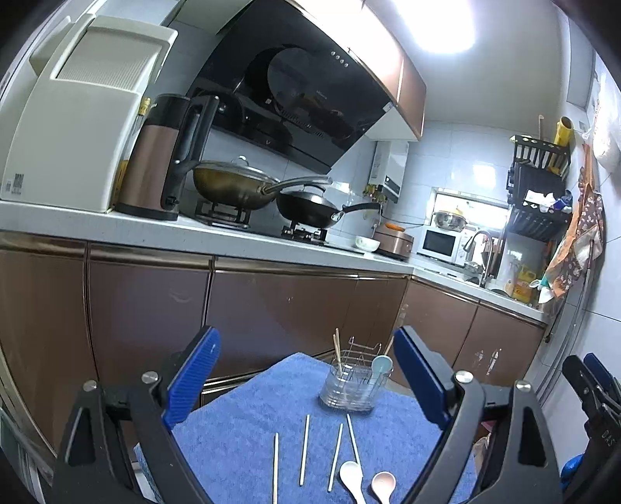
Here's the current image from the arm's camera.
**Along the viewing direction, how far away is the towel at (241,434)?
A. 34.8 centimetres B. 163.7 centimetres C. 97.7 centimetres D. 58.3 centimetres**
A

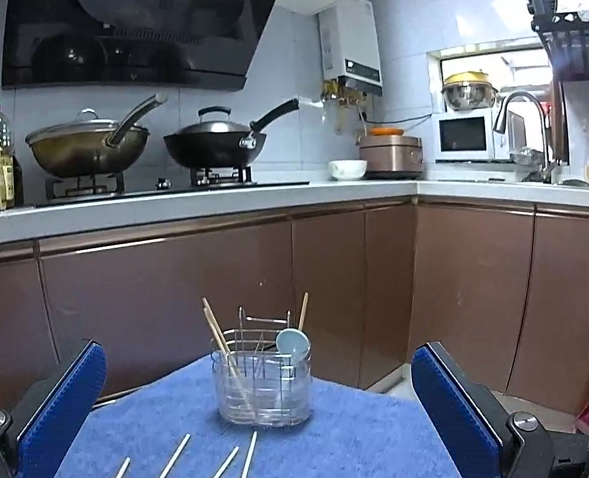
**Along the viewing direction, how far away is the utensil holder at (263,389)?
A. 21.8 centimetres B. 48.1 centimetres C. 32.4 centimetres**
B

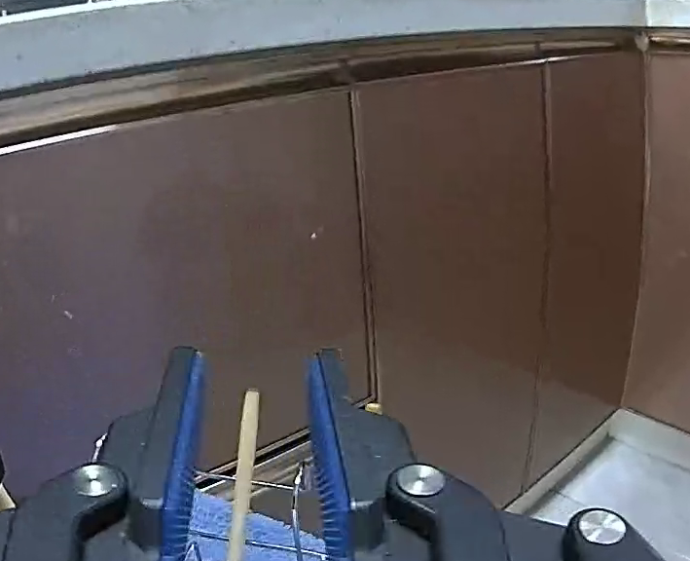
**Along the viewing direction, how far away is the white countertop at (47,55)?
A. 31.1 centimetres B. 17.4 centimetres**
A

